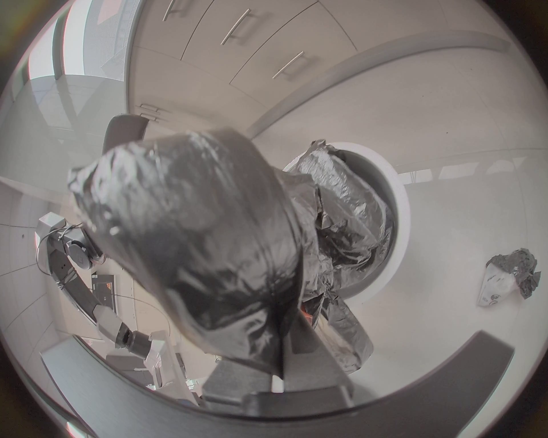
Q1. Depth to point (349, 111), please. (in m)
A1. About 0.42 meters.

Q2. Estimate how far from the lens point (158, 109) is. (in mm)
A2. I'd estimate 521 millimeters.

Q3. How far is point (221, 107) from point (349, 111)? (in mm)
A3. 570 millimeters

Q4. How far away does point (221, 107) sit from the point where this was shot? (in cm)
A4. Roughly 59 centimeters.

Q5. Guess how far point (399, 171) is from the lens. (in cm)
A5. Maybe 30 centimeters.

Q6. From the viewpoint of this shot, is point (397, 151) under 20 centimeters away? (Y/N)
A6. N

